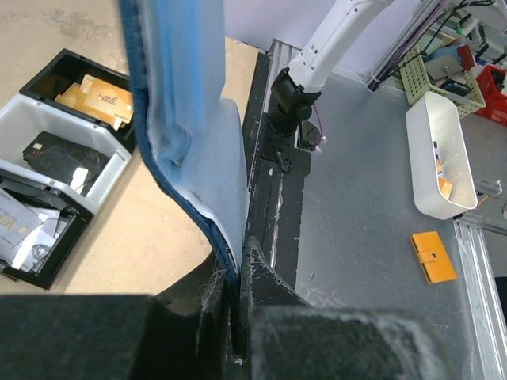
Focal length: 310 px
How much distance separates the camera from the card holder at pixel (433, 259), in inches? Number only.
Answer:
25.2
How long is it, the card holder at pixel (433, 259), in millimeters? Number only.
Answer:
106
